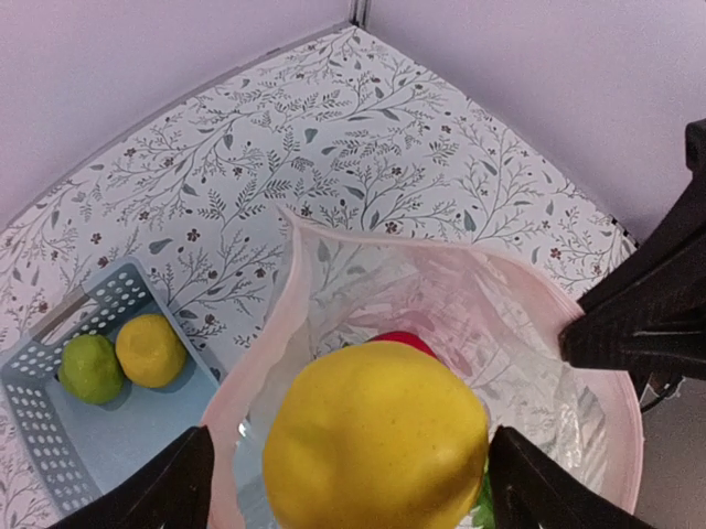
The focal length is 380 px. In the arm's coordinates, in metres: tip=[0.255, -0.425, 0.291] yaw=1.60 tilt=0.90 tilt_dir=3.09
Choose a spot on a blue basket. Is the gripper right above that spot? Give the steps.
Blue basket: at (84, 446)
Going straight down, the gripper lands at: (350, 449)
Offset right in the image ≈ -0.263 m
Offset up in the image ≈ -0.045 m
Image right, in the arm's axes = (cos(yaw), sin(yaw)) = (cos(1.60), sin(1.60)) = (-0.029, 1.000)
Image up, in the arm's axes = (-sin(yaw), cos(yaw)) = (-1.000, -0.029)
Move = offset right × image right + offset up × image up = -0.263 × (-0.029, 1.000) + (-0.045) × (-1.000, -0.029) = (0.053, -0.262) m
Target = tip + move = (0.255, -0.425) + (0.053, -0.262) = (0.308, -0.687) m
Distance to move = √(0.053² + (-0.262)²) = 0.267 m
Lined up (within 0.02 m)? 0.267 ≥ 0.02, so no
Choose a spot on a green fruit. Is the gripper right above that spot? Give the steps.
Green fruit: at (92, 375)
Going straight down, the gripper lands at: (350, 449)
Offset right in the image ≈ -0.225 m
Offset up in the image ≈ 0.034 m
Image right, in the arm's axes = (cos(yaw), sin(yaw)) = (cos(1.60), sin(1.60)) = (-0.029, 1.000)
Image up, in the arm's axes = (-sin(yaw), cos(yaw)) = (-1.000, -0.029)
Move = offset right × image right + offset up × image up = -0.225 × (-0.029, 1.000) + 0.034 × (-1.000, -0.029) = (-0.027, -0.226) m
Target = tip + move = (0.255, -0.425) + (-0.027, -0.226) = (0.228, -0.651) m
Distance to move = √((-0.027)² + (-0.226)²) = 0.228 m
Lined up (within 0.02 m)? 0.228 ≥ 0.02, so no
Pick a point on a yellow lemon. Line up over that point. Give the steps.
Yellow lemon: at (150, 352)
Going straight down, the gripper lands at: (350, 449)
Offset right in the image ≈ -0.163 m
Offset up in the image ≈ 0.065 m
Image right, in the arm's axes = (cos(yaw), sin(yaw)) = (cos(1.60), sin(1.60)) = (-0.029, 1.000)
Image up, in the arm's axes = (-sin(yaw), cos(yaw)) = (-1.000, -0.029)
Move = offset right × image right + offset up × image up = -0.163 × (-0.029, 1.000) + 0.065 × (-1.000, -0.029) = (-0.060, -0.165) m
Target = tip + move = (0.255, -0.425) + (-0.060, -0.165) = (0.195, -0.590) m
Distance to move = √((-0.060)² + (-0.165)²) = 0.176 m
Already lined up (within 0.02 m)? 0.176 ≥ 0.02, so no
